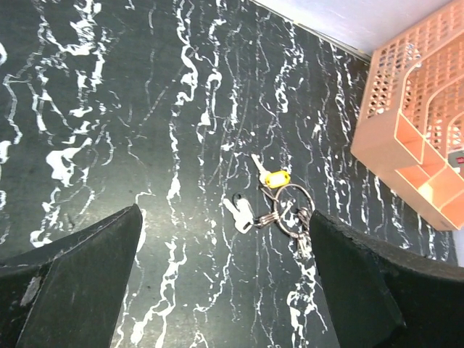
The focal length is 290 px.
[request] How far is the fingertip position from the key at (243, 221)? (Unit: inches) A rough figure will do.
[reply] 10
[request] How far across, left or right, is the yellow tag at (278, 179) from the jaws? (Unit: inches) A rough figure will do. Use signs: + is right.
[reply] +3
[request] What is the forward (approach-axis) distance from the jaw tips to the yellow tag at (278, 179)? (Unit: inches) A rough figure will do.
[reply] 8
